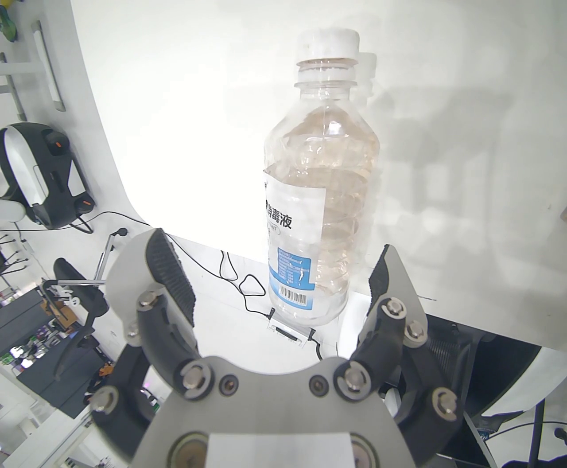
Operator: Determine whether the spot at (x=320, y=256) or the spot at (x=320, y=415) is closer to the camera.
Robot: spot at (x=320, y=415)
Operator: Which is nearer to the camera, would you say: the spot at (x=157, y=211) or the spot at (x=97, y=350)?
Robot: spot at (x=157, y=211)
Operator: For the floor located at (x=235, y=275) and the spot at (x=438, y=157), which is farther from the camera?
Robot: floor located at (x=235, y=275)
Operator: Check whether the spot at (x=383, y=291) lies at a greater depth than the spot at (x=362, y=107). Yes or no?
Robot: no
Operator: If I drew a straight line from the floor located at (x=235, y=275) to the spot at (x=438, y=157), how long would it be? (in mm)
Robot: 1206
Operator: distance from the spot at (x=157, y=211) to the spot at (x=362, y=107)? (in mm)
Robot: 259
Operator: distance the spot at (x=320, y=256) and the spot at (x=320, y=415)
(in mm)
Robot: 76
